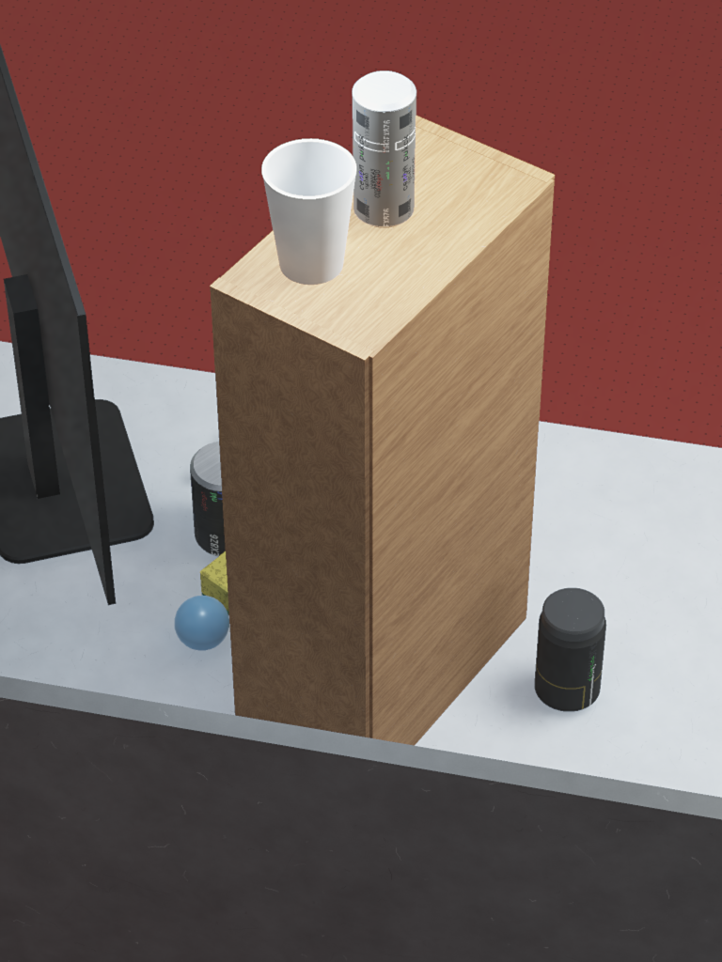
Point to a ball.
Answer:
(201, 623)

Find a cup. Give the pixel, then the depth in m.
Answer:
[309, 208], 2.173 m

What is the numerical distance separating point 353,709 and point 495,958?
47.0 centimetres

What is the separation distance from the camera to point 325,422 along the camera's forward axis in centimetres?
226.5

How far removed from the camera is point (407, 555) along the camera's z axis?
95.38 inches

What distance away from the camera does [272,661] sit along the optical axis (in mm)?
2551

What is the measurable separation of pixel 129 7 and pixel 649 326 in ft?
4.19

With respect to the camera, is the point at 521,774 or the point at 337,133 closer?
the point at 521,774

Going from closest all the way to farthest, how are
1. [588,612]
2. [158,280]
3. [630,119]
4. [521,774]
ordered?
[521,774]
[588,612]
[158,280]
[630,119]

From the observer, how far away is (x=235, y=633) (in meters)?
2.56

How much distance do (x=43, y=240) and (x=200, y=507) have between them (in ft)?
1.33

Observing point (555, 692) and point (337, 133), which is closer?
point (555, 692)

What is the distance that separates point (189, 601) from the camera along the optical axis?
2.71m

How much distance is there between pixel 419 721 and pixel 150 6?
2.67m

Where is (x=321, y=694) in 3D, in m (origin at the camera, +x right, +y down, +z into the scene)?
(-0.037, 0.204, 2.534)

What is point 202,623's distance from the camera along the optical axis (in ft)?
8.83

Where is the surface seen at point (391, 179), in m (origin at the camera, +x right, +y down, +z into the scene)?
(0.026, -0.256, 2.256)

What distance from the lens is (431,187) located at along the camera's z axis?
233.7cm

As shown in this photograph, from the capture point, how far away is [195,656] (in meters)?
2.73
